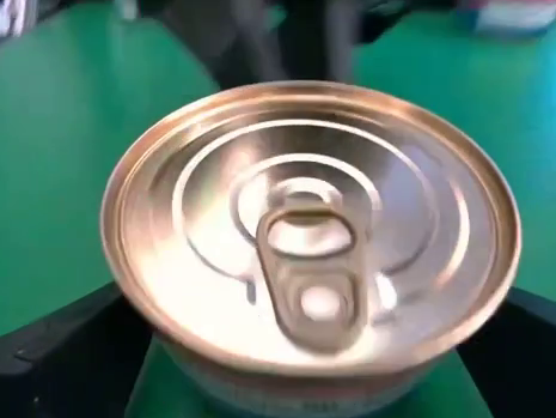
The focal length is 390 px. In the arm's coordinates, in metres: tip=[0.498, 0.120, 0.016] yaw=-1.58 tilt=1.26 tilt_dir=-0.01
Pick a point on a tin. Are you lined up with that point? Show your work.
Tin: at (312, 225)
Where the gripper would land, going straight down: (298, 281)
Offset right in the picture ≈ 0.000 m
Offset up in the picture ≈ -0.009 m (measured parallel to the ground, though from here the point appears above the landing spot)
Picture right, in the arm's axes = (cos(yaw), sin(yaw)) = (cos(-1.58), sin(-1.58)) = (-0.009, -1.000)
Picture up, in the arm's axes = (-sin(yaw), cos(yaw)) = (1.000, -0.009)
Move = offset right × picture right + offset up × picture up = 0.000 × (-0.009, -1.000) + (-0.009) × (1.000, -0.009) = (-0.009, 0.000) m
New position = tip + move = (0.498, 0.120) + (-0.009, 0.000) = (0.489, 0.120) m
Length of the move = √((-0.009)² + 0.000²) = 0.009 m
Lined up (within 0.02 m)? 0.009 < 0.02, so yes
